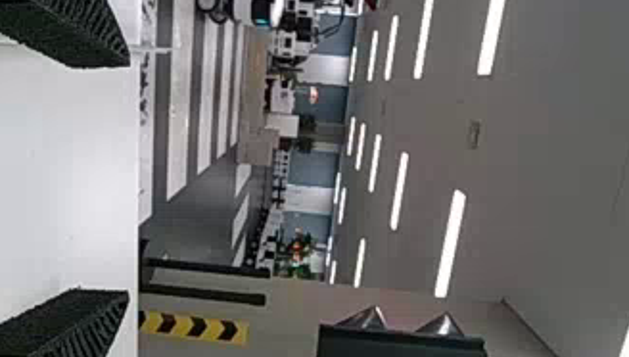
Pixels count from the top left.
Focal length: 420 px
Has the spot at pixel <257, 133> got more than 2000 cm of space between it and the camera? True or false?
false

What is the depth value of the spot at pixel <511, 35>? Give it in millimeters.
3679 mm

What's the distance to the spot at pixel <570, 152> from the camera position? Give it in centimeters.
273.7 cm

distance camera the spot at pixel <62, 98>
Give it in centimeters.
42.1 cm

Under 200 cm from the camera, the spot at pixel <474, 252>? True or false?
false

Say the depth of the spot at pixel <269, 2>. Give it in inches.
135.7 in

